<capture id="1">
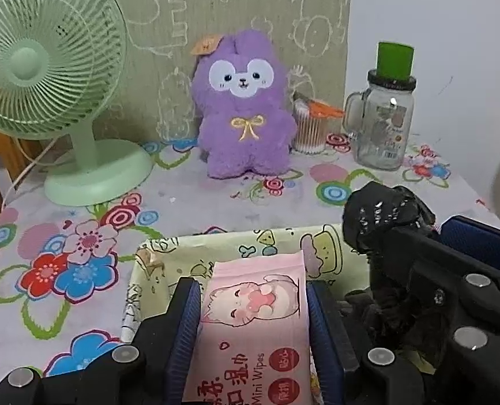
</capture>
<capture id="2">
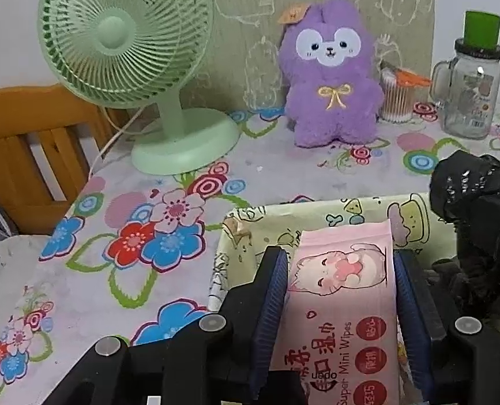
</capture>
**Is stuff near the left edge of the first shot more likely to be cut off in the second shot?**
no

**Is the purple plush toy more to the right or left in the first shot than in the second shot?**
left

